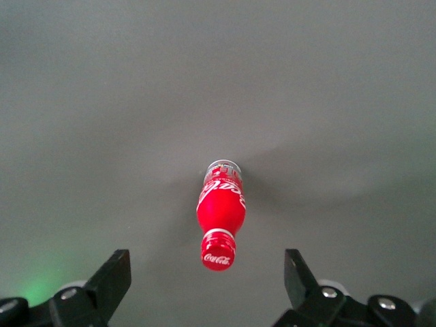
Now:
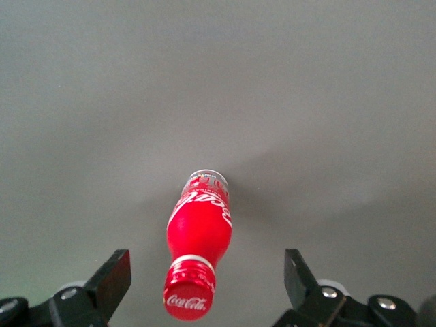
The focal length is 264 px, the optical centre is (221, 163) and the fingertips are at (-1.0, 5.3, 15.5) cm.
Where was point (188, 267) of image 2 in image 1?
[217, 236]
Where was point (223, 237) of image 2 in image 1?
[240, 216]
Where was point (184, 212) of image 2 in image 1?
[211, 197]
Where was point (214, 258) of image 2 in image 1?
[234, 231]
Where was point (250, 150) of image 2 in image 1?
[262, 146]
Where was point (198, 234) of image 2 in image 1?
[222, 214]
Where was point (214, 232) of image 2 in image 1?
[233, 213]
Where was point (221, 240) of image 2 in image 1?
[238, 219]
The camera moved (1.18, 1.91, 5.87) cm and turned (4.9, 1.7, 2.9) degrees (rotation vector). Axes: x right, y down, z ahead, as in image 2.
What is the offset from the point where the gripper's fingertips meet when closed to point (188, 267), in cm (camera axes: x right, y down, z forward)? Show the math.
In image 1: (217, 236)
Lens distortion: small
With the camera's turn undone = (217, 236) rotated by (-4.9, -1.7, -2.9) degrees = (213, 261)
Disparity in x = 213 − 188 = 25 px
Pixels from centre = 213 − 221 = -8 px
Depth = (focal length × move right − pixels from centre × move ahead) ÷ disparity = (264 × 1.18 − (-8) × 5.87) ÷ 25 = (311.52 − (-46.96)) ÷ 25 = 358.48 ÷ 25 = 14.3 cm
Right of the camera = (x − centre x) × depth ÷ focal length = (188 − 221) × 14.3 ÷ 264 = -1.8 cm
Down from the camera = (y − centre y) × depth ÷ focal length = (267 − 163) × 14.3 ÷ 264 = 5.6 cm
Offset = (right, down, depth) − fingertips = (-1.8, 5.6, 14.3) − (-1.0, 5.3, 15.5) = (-0.8, 0.3, -1.2) cm
Would the fingertips close on that exact spot? yes
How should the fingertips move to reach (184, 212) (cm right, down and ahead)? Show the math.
In image 1: (211, 197)
Lens distortion: small
With the camera's turn undone = (211, 197) rotated by (-4.9, -1.7, -2.9) degrees = (205, 221)
Disparity in x = 205 − 184 = 21 px
Pixels from centre = 205 − 221 = -16 px
Depth = (focal length × move right − pixels from centre × move ahead) ÷ disparity = (264 × 1.18 − (-16) × 5.87) ÷ 21 = (311.52 − (-93.92)) ÷ 21 = 405.44 ÷ 21 = 19.3 cm
Right of the camera = (x − centre x) × depth ÷ focal length = (184 − 221) × 19.3 ÷ 264 = -2.7 cm
Down from the camera = (y − centre y) × depth ÷ focal length = (212 − 163) × 19.3 ÷ 264 = 3.6 cm
Offset = (right, down, depth) − fingertips = (-2.7, 3.6, 19.3) − (-1.0, 5.3, 15.5) = (-1.7, -1.7, 3.8) cm
Would the fingertips close on that exact spot? no
